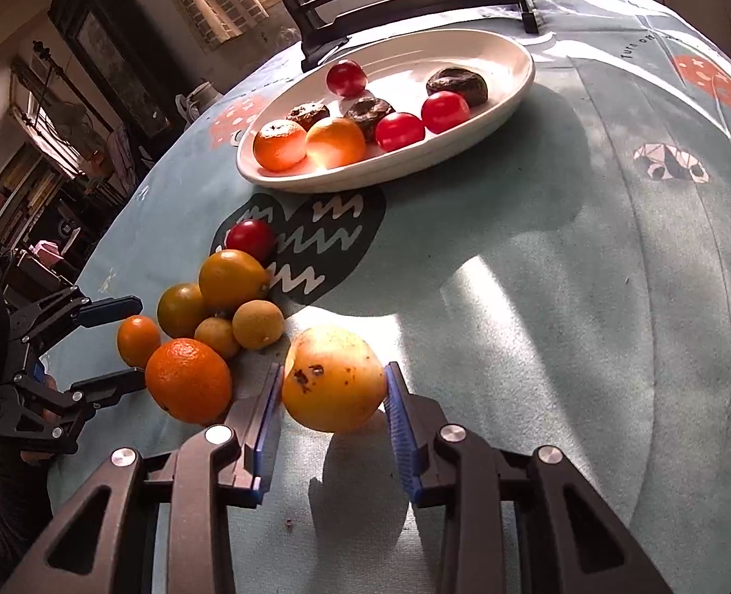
(1) Depth of the spotted yellow fruit from the viewer? Round it.
Solution: About 0.10 m
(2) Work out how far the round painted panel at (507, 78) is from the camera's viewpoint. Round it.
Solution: I can't answer that: there isn't a round painted panel in the photo.
(3) Identify whichever of the point at (77, 251) and the tablecloth at (583, 314) lies farther from the camera.
Solution: The point at (77, 251)
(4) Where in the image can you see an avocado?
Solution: I'd need a view that shows the avocado, and this one doesn't.
